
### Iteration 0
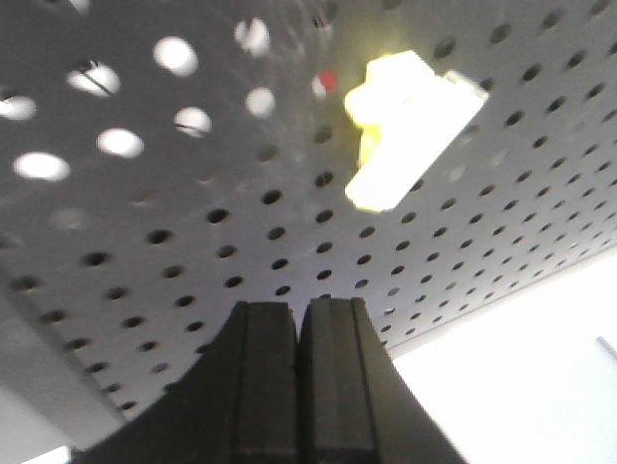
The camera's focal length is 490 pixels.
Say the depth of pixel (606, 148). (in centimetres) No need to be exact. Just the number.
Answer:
22
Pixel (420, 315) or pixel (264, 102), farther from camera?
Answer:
pixel (420, 315)
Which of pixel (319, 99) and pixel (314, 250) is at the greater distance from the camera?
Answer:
pixel (314, 250)
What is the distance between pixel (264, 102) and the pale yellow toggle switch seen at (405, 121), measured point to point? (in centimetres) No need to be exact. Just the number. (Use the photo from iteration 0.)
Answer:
4
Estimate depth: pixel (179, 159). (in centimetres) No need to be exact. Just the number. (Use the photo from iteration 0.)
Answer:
13

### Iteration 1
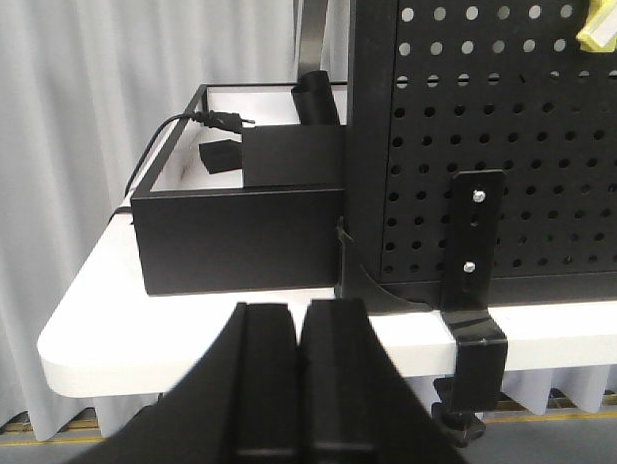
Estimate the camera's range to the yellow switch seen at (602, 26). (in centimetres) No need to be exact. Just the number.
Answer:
23
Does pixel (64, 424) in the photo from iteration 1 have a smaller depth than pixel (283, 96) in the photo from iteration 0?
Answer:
nope
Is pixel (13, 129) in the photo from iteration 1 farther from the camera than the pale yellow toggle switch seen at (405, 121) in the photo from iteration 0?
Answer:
yep
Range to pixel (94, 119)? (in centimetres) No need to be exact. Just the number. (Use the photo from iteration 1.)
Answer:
101
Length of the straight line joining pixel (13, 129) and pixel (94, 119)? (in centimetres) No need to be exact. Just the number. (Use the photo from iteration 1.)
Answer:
16
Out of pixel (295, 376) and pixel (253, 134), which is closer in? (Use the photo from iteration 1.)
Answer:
pixel (295, 376)
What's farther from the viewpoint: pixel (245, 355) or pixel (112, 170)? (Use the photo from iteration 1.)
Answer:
pixel (112, 170)
